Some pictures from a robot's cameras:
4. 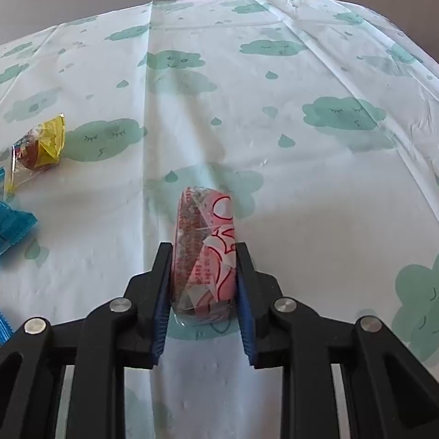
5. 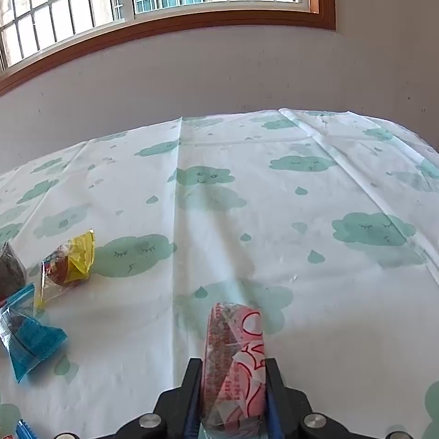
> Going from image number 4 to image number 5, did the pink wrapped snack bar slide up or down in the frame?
down
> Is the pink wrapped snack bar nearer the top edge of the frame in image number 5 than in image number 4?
no
